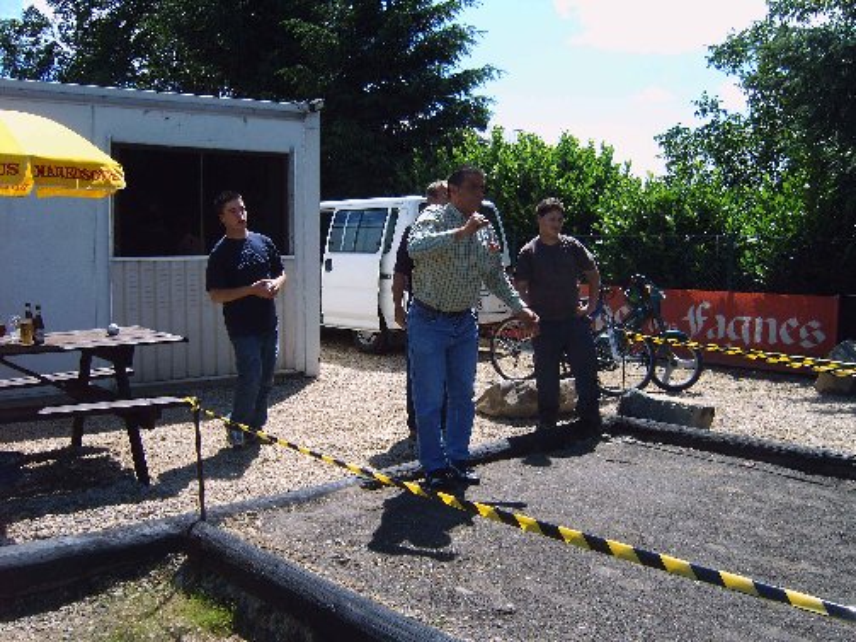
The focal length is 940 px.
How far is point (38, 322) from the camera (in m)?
6.359
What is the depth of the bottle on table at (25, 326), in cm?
619.5
